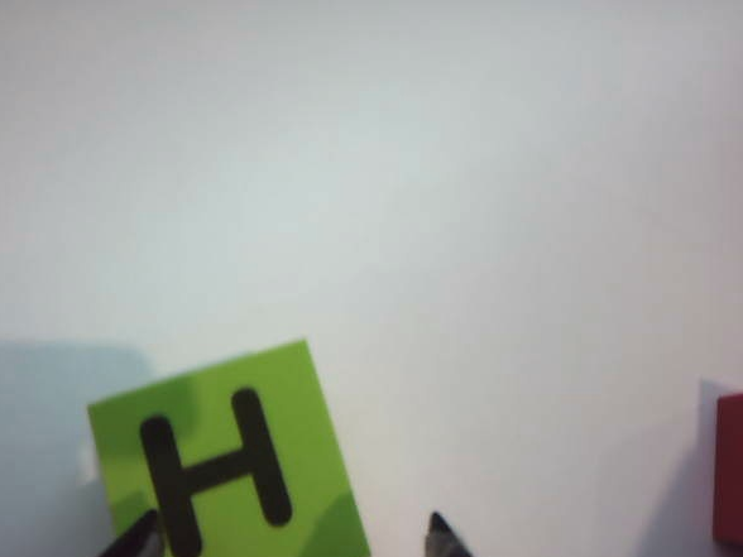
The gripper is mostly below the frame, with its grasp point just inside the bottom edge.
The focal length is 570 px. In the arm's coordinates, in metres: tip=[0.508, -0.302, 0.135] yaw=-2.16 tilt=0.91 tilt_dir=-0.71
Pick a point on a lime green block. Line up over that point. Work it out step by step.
Lime green block: at (226, 461)
Spot straight below the gripper: (282, 535)
Offset right in the image: about -0.013 m
Offset up in the image: about 0.014 m
Image right, in the arm's axes = (cos(yaw), sin(yaw)) = (cos(-2.16), sin(-2.16)) = (-0.556, -0.831)
Image up, in the arm's axes = (-sin(yaw), cos(yaw)) = (0.831, -0.556)
Move = offset right * image right + offset up * image up = -0.013 * (-0.556, -0.831) + 0.014 * (0.831, -0.556) = (0.019, 0.003) m
Goal = tip + move = (0.508, -0.302) + (0.019, 0.003) = (0.527, -0.299) m
Distance to move = sqrt(0.019^2 + 0.003^2) = 0.019 m
Lined up before moving (within 0.02 m)? 0.019 < 0.02, so yes
